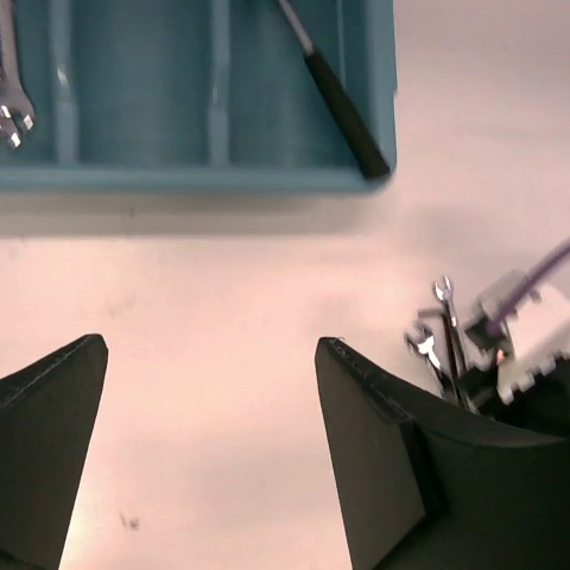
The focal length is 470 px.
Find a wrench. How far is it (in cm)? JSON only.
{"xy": [13, 103], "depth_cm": 38.6}
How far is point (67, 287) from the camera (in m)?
0.403
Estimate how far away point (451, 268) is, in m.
0.468
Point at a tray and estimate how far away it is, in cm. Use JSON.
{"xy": [156, 94], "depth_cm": 40.8}
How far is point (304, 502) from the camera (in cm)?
43.1
